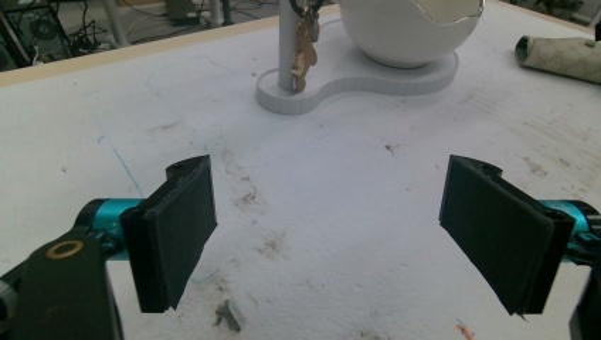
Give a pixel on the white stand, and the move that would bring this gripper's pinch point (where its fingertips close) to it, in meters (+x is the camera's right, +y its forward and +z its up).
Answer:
[355, 80], offset (0.043, 0.185, 0.095)

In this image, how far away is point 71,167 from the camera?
20.6cm

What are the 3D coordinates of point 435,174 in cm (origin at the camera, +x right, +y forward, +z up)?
(10.0, 22.8, -0.4)

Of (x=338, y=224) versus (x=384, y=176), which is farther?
(x=384, y=176)

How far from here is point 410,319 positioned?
152 millimetres

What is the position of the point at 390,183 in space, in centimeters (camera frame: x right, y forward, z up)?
(6.4, 21.8, -0.9)

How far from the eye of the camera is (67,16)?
1.685m

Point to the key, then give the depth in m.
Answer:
[305, 53], 0.243 m

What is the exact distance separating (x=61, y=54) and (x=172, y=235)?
1.564 m

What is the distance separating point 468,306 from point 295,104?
7.41 inches

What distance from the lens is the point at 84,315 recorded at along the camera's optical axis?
47mm

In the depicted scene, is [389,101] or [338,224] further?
[389,101]

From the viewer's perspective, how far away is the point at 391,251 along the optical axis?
0.588 feet

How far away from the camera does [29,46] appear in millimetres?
1148

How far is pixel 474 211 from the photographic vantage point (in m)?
0.090

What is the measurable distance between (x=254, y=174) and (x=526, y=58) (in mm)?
362

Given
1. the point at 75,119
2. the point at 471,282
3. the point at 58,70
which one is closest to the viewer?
the point at 471,282

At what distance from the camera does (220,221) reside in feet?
0.606

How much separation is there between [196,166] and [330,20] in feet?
1.228
